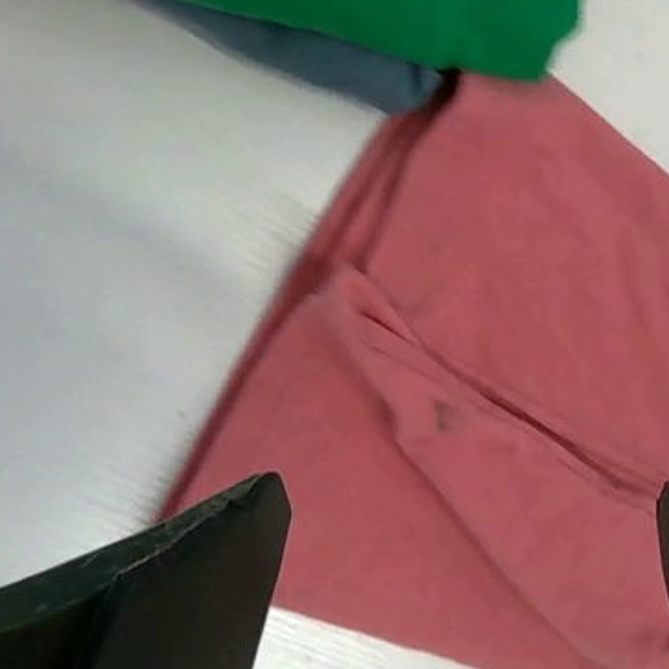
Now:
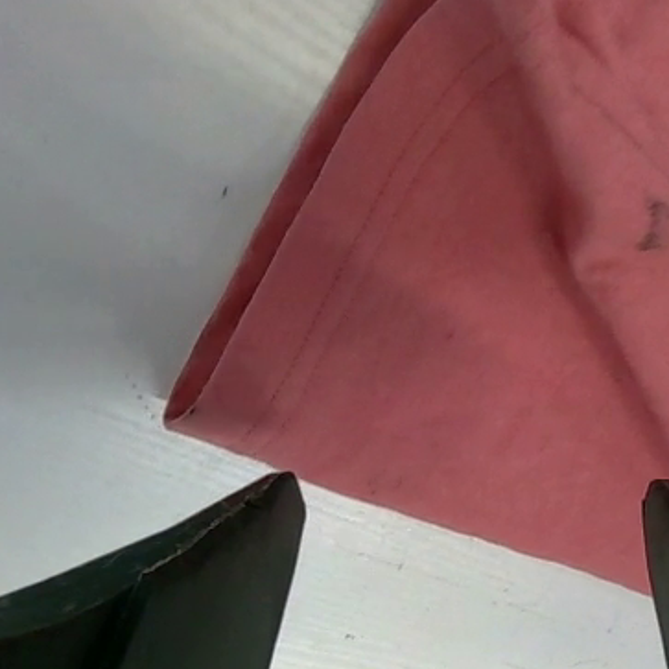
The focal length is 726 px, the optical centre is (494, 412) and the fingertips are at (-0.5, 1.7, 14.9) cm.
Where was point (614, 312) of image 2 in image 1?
[430, 470]
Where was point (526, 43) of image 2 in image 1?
[338, 329]
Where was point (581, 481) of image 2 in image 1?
[434, 587]
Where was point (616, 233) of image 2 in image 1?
[418, 422]
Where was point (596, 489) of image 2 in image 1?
[446, 592]
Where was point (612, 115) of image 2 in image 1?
[400, 358]
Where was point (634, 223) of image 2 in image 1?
[429, 416]
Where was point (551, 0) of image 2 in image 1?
[350, 308]
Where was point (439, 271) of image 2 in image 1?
[315, 452]
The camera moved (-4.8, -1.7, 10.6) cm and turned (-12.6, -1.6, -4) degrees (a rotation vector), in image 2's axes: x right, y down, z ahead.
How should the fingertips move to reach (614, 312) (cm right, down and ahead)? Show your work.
Match in image 1: (430, 470)
Lens distortion: small
With the camera's turn undone = (430, 470) rotated by (12.6, 1.6, 4) degrees = (452, 306)
Parallax in x = 452 − 614 = -162 px
Pixels from centre = 452 − 494 = -42 px
Depth = (focal length × move right − pixels from centre × move ahead) / parallax = (726 × (-4.8) − (-42) × 10.6) / (-162) = (-3484.8 − (-445.2)) / (-162) = -3039.6 / (-162) = 18.8 cm
Right of the camera = (x − centre x) × depth / focal length = (614 − 494) × 18.8 / 726 = 3.1 cm
Down from the camera = (y − centre y) × depth / focal length = (312 − 412) × 18.8 / 726 = -2.6 cm
Offset = (right, down, depth) − fingertips = (3.1, -2.6, 18.8) − (-0.5, 1.7, 14.9) = (3.6, -4.3, 3.9) cm
Between the fingers? no
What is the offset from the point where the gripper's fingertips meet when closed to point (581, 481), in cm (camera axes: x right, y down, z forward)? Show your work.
Match in image 1: (434, 587)
Lens distortion: small
With the camera's turn undone = (434, 587) rotated by (12.6, 1.6, 4) degrees = (450, 420)
Parallax in x = 450 − 581 = -131 px
Pixels from centre = 450 − 494 = -44 px
Depth = (focal length × move right − pixels from centre × move ahead) / parallax = (726 × (-4.8) − (-44) × 10.6) / (-131) = (-3484.8 − (-466.4)) / (-131) = -3018.4 / (-131) = 23.0 cm
Right of the camera = (x − centre x) × depth / focal length = (581 − 494) × 23.0 / 726 = 2.8 cm
Down from the camera = (y − centre y) × depth / focal length = (481 − 412) × 23.0 / 726 = 2.2 cm
Offset = (right, down, depth) − fingertips = (2.8, 2.2, 23.0) − (-0.5, 1.7, 14.9) = (3.3, 0.5, 8.1) cm
Between the fingers? no
